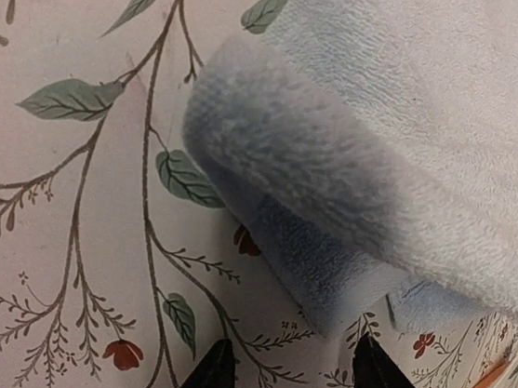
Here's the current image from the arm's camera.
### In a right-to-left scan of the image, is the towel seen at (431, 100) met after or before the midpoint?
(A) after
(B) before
(B) before

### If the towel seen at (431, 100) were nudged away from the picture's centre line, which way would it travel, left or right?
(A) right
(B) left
(A) right

